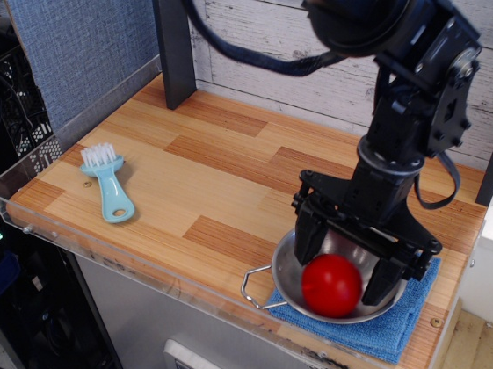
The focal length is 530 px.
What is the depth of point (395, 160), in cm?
30.1
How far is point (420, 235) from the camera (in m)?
0.333
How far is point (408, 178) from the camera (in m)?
0.306
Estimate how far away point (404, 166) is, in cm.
30.5
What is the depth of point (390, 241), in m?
0.352
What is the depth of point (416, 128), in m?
0.285
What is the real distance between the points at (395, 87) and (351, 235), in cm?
10.2
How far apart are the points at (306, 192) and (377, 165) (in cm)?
7.5
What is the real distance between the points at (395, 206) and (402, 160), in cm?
4.4
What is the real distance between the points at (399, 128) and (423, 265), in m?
0.096
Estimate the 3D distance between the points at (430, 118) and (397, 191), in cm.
4.9
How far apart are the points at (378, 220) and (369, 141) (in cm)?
5.1
